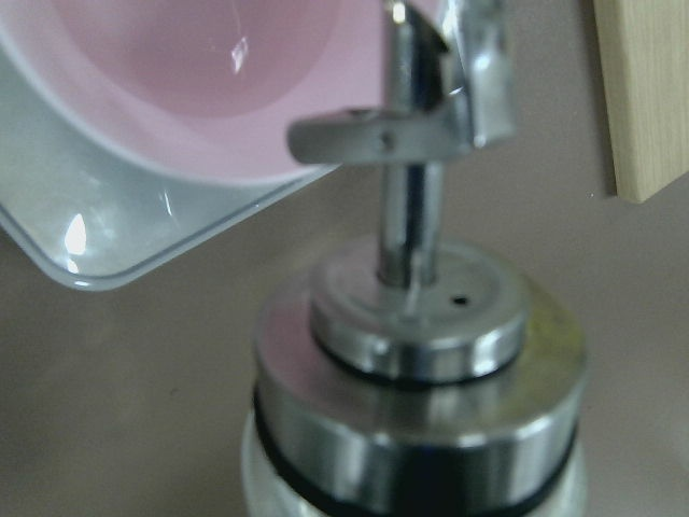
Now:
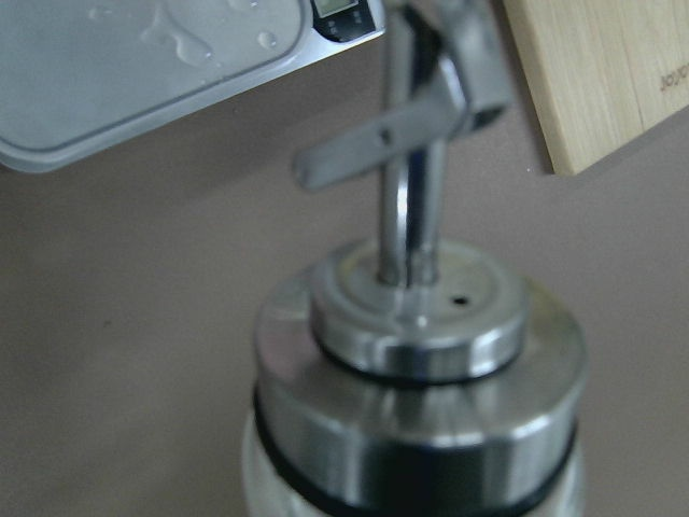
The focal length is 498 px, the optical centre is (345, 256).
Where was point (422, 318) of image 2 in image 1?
moved
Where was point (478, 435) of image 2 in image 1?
moved
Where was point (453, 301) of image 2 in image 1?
moved
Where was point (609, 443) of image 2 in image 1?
[620, 421]
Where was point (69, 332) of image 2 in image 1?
[134, 401]
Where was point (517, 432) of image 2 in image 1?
moved
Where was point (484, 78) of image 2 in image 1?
moved
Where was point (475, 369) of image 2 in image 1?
moved
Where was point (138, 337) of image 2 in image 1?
[202, 396]
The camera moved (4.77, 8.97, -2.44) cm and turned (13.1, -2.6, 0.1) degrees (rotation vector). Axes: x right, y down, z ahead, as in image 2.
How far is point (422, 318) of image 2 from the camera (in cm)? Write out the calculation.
In image 1: it moved, so can't triangulate
Depth by eye ≈ 12.8 cm
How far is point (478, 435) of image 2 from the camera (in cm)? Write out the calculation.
In image 1: it moved, so can't triangulate
Depth by eye ≈ 11.7 cm
